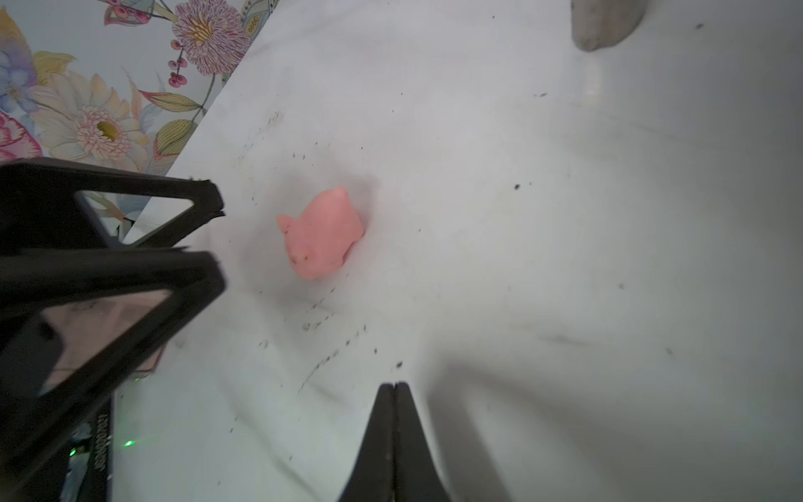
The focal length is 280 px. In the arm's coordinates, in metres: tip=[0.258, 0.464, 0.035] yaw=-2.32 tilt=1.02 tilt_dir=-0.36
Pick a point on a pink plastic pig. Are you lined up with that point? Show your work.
Pink plastic pig: pixel (319, 236)
Where the gripper would land, going straight down: (414, 394)
Gap right in the picture ~ -0.038 m
Gap up in the picture ~ 0.066 m
Picture right, in the arm's axes = (cos(yaw), sin(yaw)) = (cos(-2.32), sin(-2.32)) = (-0.681, -0.732)
Picture up, in the arm's axes = (-sin(yaw), cos(yaw)) = (0.732, -0.681)
Move = gap right * picture right + gap up * picture up = -0.038 * (-0.681, -0.732) + 0.066 * (0.732, -0.681) = (0.074, -0.017) m
Goal = tip + move = (0.258, 0.464) + (0.074, -0.017) = (0.332, 0.447) m
Length of the move = sqrt(0.074**2 + (-0.017)**2) = 0.076 m
Lined up (within 0.02 m)? 0.076 >= 0.02, so no
